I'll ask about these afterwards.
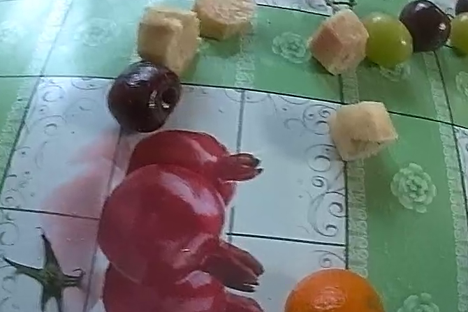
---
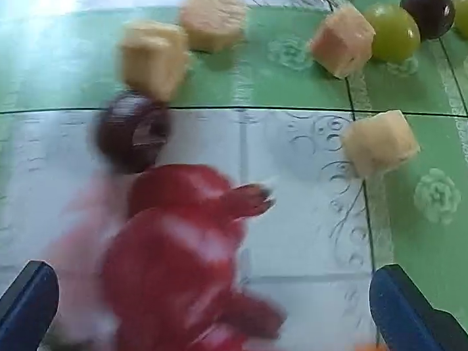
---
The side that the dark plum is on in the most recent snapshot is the left.
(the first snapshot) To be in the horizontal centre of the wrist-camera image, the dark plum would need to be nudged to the right.
